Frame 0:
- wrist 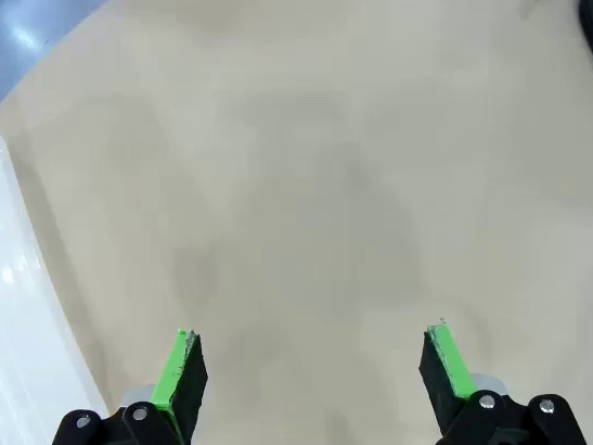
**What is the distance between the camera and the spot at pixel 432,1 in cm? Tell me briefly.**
Close to 25.8 centimetres.

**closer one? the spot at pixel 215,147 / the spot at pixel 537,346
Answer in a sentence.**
The spot at pixel 537,346 is closer to the camera.

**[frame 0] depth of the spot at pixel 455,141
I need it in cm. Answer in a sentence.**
I'd say 24.1 centimetres.

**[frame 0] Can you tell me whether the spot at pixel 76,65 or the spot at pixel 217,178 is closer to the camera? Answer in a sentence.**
I'd say the spot at pixel 217,178.

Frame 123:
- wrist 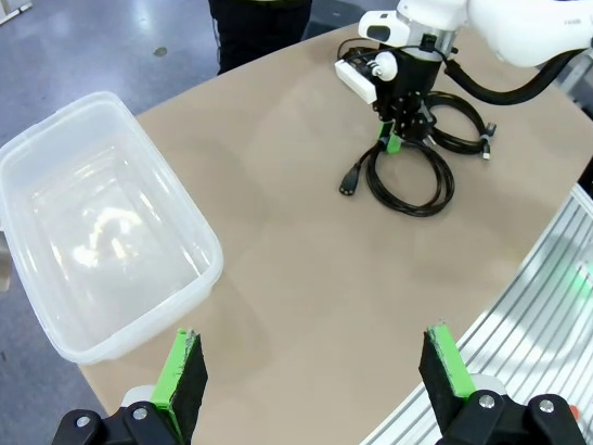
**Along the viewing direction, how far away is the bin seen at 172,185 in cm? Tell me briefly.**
43.7 centimetres, roughly.

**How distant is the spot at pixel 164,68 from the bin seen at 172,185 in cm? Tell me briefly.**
Close to 174.7 centimetres.

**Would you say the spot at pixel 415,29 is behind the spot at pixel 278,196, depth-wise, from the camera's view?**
no

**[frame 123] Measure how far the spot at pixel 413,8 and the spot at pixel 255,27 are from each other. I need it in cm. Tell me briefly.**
Around 58.8 centimetres, point to point.

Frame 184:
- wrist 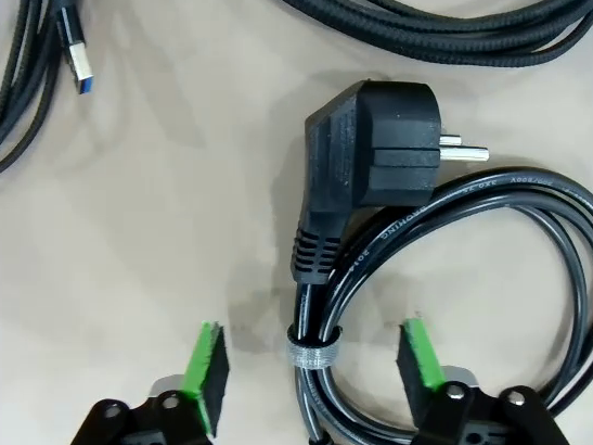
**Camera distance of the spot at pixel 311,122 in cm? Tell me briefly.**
Somewhere near 11.2 centimetres.

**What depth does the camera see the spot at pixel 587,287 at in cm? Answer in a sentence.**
It's roughly 14.4 centimetres from the lens.

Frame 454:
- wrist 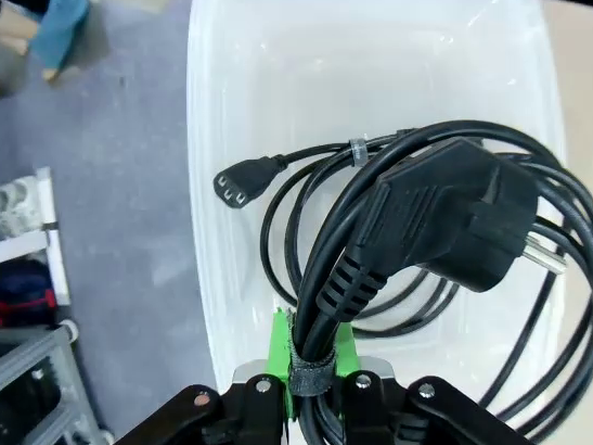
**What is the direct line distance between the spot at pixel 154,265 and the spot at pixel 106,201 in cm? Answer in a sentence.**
I get 27.2 centimetres.

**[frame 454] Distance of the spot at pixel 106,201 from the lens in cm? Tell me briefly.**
121.4 centimetres, roughly.

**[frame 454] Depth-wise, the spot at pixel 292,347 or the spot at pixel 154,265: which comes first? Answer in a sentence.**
The spot at pixel 292,347 is in front.

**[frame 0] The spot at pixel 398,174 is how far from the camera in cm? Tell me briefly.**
Roughly 24.4 centimetres from the viewpoint.

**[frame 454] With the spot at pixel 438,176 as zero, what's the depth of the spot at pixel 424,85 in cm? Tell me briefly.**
by 19.0 centimetres

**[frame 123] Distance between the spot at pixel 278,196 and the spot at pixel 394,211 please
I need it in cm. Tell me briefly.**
Close to 17.7 centimetres.

